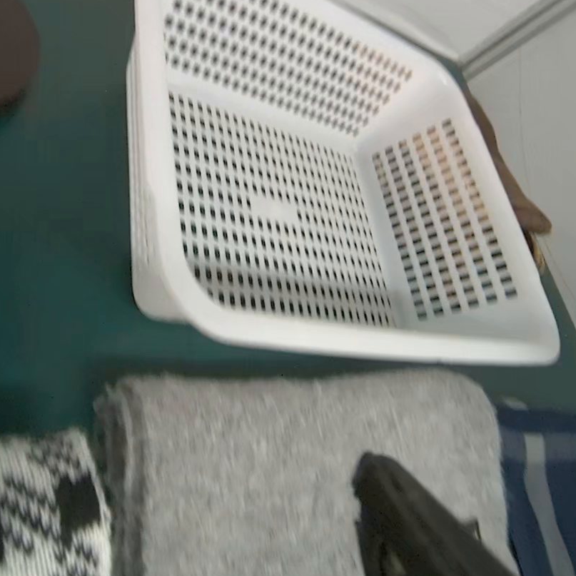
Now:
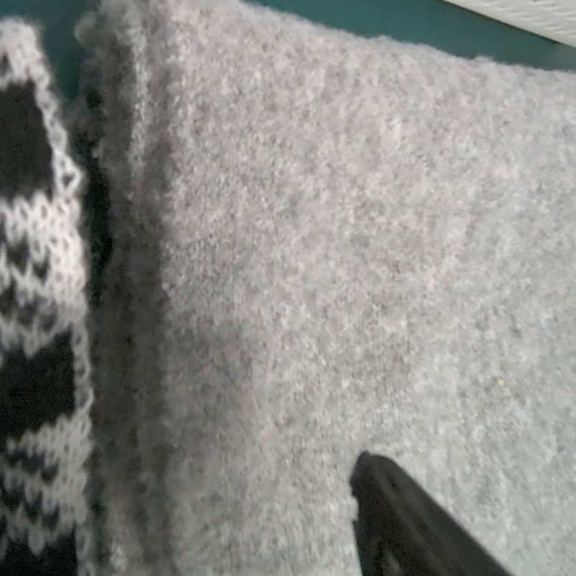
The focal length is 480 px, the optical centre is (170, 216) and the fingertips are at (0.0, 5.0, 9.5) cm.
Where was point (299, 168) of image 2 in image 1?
[210, 480]
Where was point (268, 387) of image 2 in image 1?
out of view
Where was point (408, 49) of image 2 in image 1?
[270, 389]
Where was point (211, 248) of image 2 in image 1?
[166, 533]
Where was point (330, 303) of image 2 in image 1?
[235, 559]
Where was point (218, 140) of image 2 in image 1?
[168, 473]
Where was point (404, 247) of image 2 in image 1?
[274, 517]
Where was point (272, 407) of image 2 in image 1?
out of view
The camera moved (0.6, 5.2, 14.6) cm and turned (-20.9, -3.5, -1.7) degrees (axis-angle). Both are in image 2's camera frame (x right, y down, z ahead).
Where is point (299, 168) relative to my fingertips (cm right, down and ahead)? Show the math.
Same point in image 1: (210, 480)
Lens distortion: small, but non-square pixels can throw off triangulation
Depth ≈ 13.4 cm
Right of the camera = (x − centre x) × depth ÷ focal length = (299 − 170) × 13.4 ÷ 480 = 3.6 cm
Down from the camera = (y − centre y) × depth ÷ focal length = (168 − 216) × 13.4 ÷ 480 = -1.3 cm
From the fingertips = (right, down, depth) − fingertips = (3.6, -1.3, 13.4) − (0.0, 5.0, 9.5) = (3.6, -6.3, 3.9) cm
Between the fingers? no
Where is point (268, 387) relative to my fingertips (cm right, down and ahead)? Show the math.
Same point in image 1: out of view, so can't triangulate
Depth ≈ 13.3 cm
Right of the camera ≈ 2.7 cm
Down from the camera ≈ 4.4 cm
From the fingertips = (right, down, depth) − fingertips = (2.7, 4.4, 13.3) − (0.0, 5.0, 9.5) = (2.7, -0.6, 3.8) cm
Between the fingers? no
